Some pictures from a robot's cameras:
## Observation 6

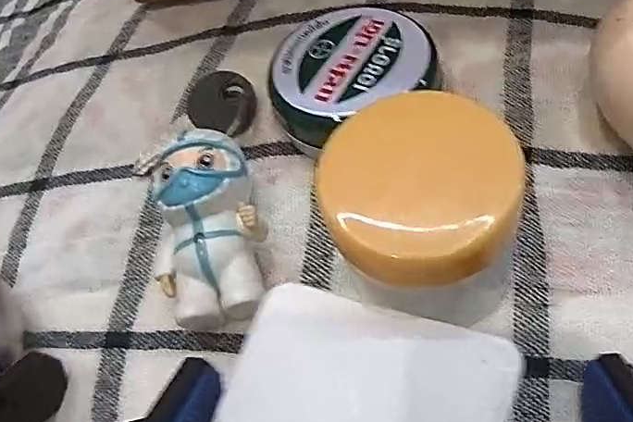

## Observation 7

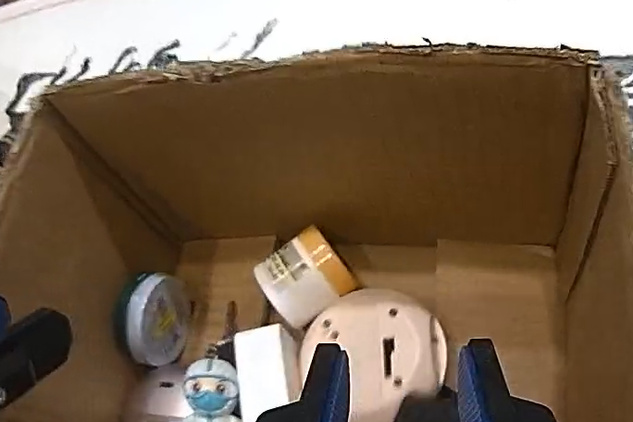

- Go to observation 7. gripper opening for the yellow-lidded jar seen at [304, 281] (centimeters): 4.0
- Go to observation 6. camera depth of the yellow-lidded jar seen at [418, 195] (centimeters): 10.2
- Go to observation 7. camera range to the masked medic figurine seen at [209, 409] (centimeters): 23.1
